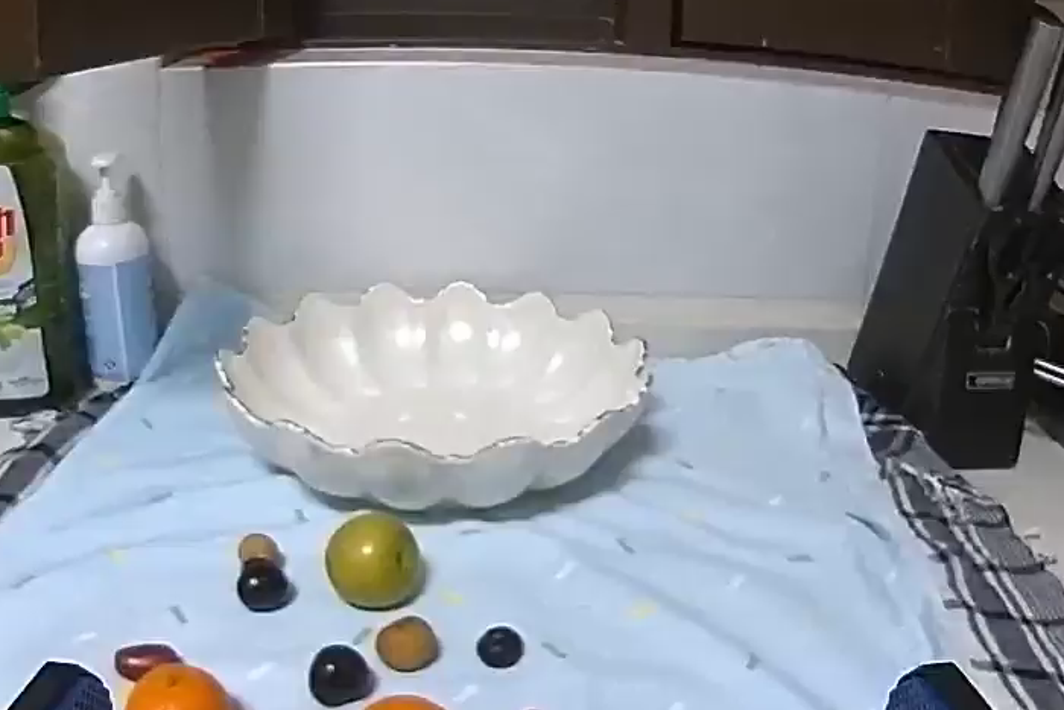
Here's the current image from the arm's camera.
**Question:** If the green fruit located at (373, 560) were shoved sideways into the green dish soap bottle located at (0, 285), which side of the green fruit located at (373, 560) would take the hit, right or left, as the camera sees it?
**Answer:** Left.

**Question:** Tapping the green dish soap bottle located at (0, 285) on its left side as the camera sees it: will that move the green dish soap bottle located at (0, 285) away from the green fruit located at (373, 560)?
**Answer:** No.

